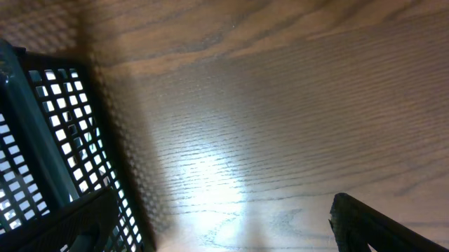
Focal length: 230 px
how far till the fingertips are even with the black basket seen at [55, 111]
[inches]

4 inches

How far apart sideways are the gripper tips and the black basket seen at [55, 111], and in what direction? [inches]

5 inches to the left

